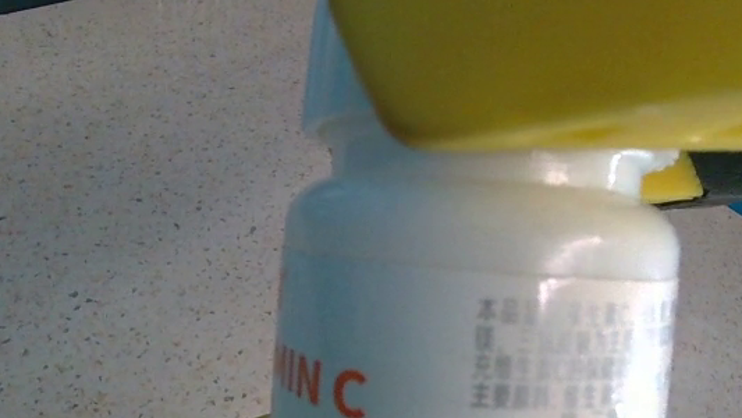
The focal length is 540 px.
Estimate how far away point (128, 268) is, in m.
0.319
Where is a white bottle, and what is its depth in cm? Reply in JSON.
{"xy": [478, 300], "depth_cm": 4.8}
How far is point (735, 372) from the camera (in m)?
0.425
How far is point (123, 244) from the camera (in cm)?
32.8
